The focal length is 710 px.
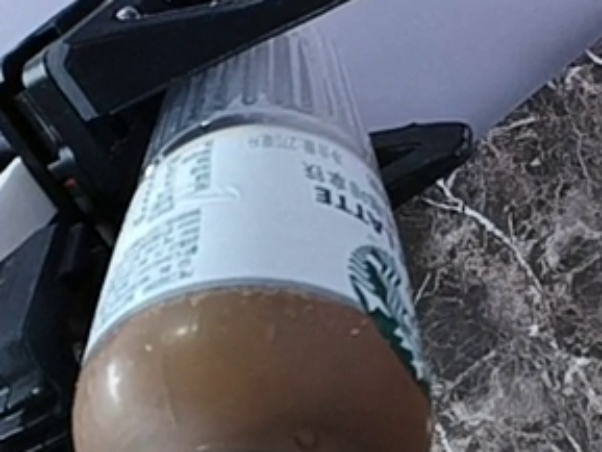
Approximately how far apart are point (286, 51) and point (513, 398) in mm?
312

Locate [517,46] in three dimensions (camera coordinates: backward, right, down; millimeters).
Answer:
(-573, 182, -152)

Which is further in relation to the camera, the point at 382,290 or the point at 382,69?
the point at 382,69

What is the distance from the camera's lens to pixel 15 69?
0.544 feet

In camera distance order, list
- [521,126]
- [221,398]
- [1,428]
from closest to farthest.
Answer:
[221,398], [1,428], [521,126]

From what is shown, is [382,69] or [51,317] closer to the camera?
[51,317]

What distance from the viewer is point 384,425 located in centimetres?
8.5

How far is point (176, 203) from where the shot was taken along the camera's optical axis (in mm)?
112

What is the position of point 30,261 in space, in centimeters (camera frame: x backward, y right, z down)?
(-13.7, -5.5, 0.7)

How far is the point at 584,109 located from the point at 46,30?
42.7 cm

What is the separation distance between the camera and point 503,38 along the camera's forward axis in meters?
0.57

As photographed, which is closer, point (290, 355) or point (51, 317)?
point (290, 355)

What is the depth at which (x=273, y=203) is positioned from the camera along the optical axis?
4.18 inches

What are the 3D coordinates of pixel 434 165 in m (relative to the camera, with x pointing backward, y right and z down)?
(-0.176, 0.033, -0.015)

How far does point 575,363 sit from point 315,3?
0.31m

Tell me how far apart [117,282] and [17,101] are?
0.297 ft

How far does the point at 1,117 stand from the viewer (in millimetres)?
168

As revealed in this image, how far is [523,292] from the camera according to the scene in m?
0.45

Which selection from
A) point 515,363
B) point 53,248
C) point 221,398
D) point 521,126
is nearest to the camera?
point 221,398

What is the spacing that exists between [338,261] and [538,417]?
1.104ft

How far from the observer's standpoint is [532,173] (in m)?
0.50

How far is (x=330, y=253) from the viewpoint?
0.10 meters
